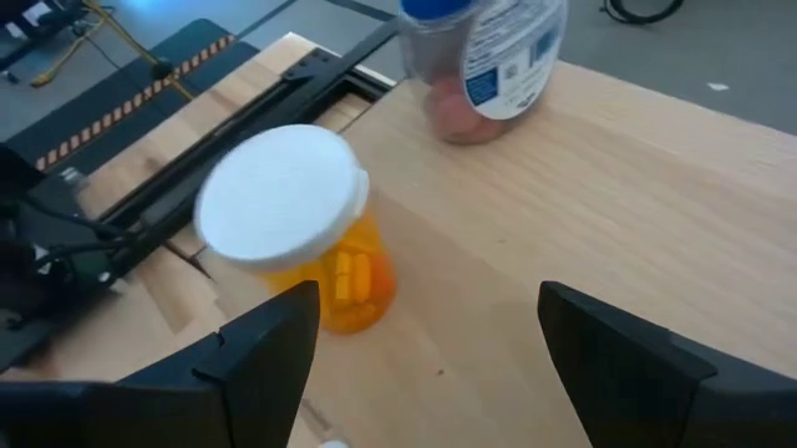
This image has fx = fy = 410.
Question: Put a dot at the midpoint of the blue-capped bottle located at 480,44 and the white cap located at 283,193: is the blue-capped bottle located at 480,44 to the dot's right or left? Return JSON.
Answer: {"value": "right"}

Question: To widen the gap between the white cap located at 283,193 and the blue-capped bottle located at 480,44, which way in the picture should the white cap located at 283,193 be slid, left or right? Return JSON.
Answer: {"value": "left"}

